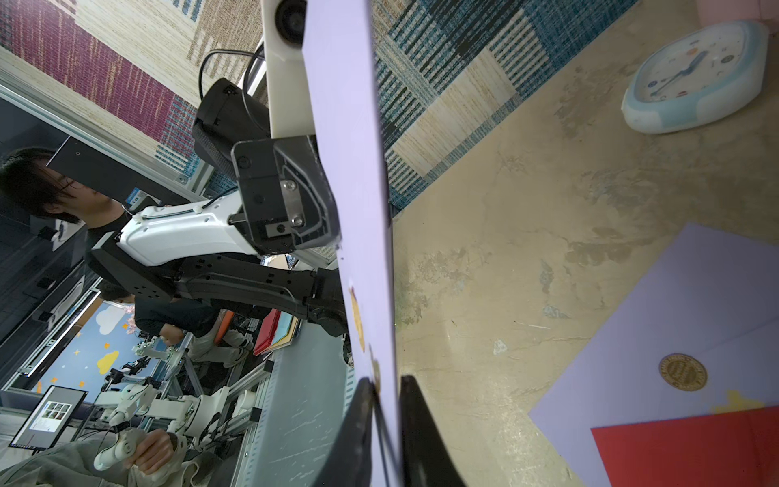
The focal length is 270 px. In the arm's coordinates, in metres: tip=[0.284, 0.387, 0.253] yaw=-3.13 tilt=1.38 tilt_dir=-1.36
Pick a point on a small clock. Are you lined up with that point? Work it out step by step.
Small clock: at (699, 80)
Where the gripper would land, going straight down: (386, 397)
Gap right in the picture ≈ 0.231 m
Gap up in the picture ≈ 0.255 m
Picture right, in the arm's axes = (cos(yaw), sin(yaw)) = (cos(-3.13), sin(-3.13)) = (-1.000, -0.012)
Picture up, in the arm's axes = (-sin(yaw), cos(yaw)) = (0.012, -1.000)
Move = gap right × picture right + gap up × picture up = 0.231 × (-1.000, -0.012) + 0.255 × (0.012, -1.000) = (-0.228, -0.258) m
Target = tip + move = (0.284, 0.387) + (-0.228, -0.258) = (0.056, 0.129) m
Length of the move = √((-0.228)² + (-0.258)²) = 0.344 m
Lined up (within 0.02 m)? 0.344 ≥ 0.02, so no
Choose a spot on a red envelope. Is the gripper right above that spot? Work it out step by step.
Red envelope: at (685, 445)
Where the gripper would land, going straight down: (386, 397)
Gap right in the picture ≈ 0.058 m
Gap up in the picture ≈ 0.018 m (as if seen from straight overhead; perspective puts the point's pixel below the landing spot)
Picture right, in the arm's axes = (cos(yaw), sin(yaw)) = (cos(-3.13), sin(-3.13)) = (-1.000, -0.012)
Picture up, in the arm's axes = (-sin(yaw), cos(yaw)) = (0.012, -1.000)
Move = gap right × picture right + gap up × picture up = 0.058 × (-1.000, -0.012) + 0.018 × (0.012, -1.000) = (-0.058, -0.019) m
Target = tip + move = (0.284, 0.387) + (-0.058, -0.019) = (0.226, 0.368) m
Length of the move = √((-0.058)² + (-0.019)²) = 0.061 m
Lined up (within 0.02 m)? 0.061 ≥ 0.02, so no
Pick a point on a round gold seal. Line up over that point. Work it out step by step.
Round gold seal: at (683, 371)
Where the gripper would land, going straight down: (386, 397)
Gap right in the picture ≈ 0.083 m
Gap up in the picture ≈ 0.058 m
Picture right, in the arm's axes = (cos(yaw), sin(yaw)) = (cos(-3.13), sin(-3.13)) = (-1.000, -0.012)
Picture up, in the arm's axes = (-sin(yaw), cos(yaw)) = (0.012, -1.000)
Move = gap right × picture right + gap up × picture up = 0.083 × (-1.000, -0.012) + 0.058 × (0.012, -1.000) = (-0.082, -0.059) m
Target = tip + move = (0.284, 0.387) + (-0.082, -0.059) = (0.202, 0.328) m
Length of the move = √((-0.082)² + (-0.059)²) = 0.101 m
Already lined up (within 0.02 m)? 0.101 ≥ 0.02, so no
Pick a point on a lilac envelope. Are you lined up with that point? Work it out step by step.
Lilac envelope: at (702, 307)
Where the gripper would land, going straight down: (386, 397)
Gap right in the picture ≈ 0.118 m
Gap up in the picture ≈ 0.093 m
Picture right, in the arm's axes = (cos(yaw), sin(yaw)) = (cos(-3.13), sin(-3.13)) = (-1.000, -0.012)
Picture up, in the arm's axes = (-sin(yaw), cos(yaw)) = (0.012, -1.000)
Move = gap right × picture right + gap up × picture up = 0.118 × (-1.000, -0.012) + 0.093 × (0.012, -1.000) = (-0.117, -0.094) m
Target = tip + move = (0.284, 0.387) + (-0.117, -0.094) = (0.167, 0.293) m
Length of the move = √((-0.117)² + (-0.094)²) = 0.150 m
Lined up (within 0.02 m)? 0.150 ≥ 0.02, so no
